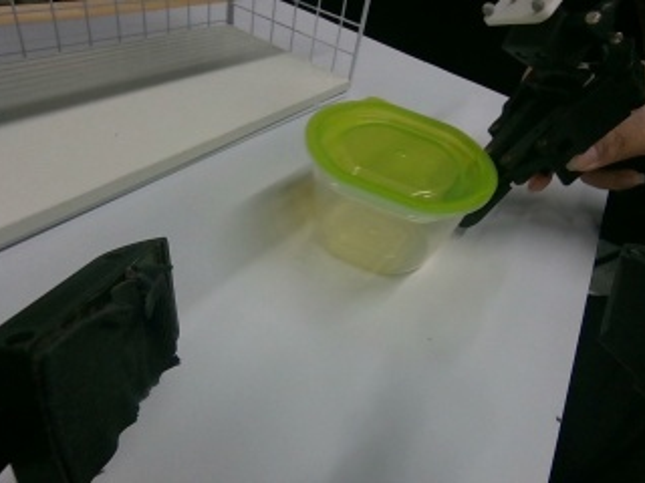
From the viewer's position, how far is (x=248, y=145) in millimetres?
320

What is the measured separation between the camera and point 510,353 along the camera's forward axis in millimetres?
222

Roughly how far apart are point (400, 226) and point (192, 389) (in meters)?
0.121

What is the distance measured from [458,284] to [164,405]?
0.550ft

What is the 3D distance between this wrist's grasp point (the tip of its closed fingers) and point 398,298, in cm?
12.7

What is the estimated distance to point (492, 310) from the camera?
24.2cm

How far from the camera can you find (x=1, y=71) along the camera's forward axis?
30.2cm

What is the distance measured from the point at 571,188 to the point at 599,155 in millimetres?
134

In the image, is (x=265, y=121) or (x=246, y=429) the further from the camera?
(x=265, y=121)

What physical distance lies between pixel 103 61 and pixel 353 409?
31.6 cm

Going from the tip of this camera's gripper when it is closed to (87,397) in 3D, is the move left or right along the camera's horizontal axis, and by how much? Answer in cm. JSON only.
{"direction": "left", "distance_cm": 4.9}

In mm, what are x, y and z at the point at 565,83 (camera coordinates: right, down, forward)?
(142, -92, 246)

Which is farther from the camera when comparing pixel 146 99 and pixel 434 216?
pixel 146 99

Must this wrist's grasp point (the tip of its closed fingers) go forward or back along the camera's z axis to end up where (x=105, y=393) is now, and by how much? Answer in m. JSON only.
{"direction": "back", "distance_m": 0.046}

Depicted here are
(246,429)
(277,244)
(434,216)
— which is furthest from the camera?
(277,244)

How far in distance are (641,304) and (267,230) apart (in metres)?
0.203

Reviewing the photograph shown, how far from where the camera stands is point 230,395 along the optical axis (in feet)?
0.585

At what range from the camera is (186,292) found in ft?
0.696

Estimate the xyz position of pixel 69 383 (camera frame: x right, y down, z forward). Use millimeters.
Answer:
(-33, 19, 59)

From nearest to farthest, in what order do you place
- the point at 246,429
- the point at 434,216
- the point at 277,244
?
the point at 246,429
the point at 434,216
the point at 277,244

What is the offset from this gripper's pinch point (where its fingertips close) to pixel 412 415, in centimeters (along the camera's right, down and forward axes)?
(2.2, 6.7, 7.3)

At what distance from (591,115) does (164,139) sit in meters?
0.255

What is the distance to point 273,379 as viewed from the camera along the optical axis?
0.614 ft

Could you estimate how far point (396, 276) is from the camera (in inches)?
9.77

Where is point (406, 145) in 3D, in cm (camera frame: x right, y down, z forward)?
(5.2, -5.9, 26.8)

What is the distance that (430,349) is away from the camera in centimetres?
21.4

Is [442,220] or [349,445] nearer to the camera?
[349,445]
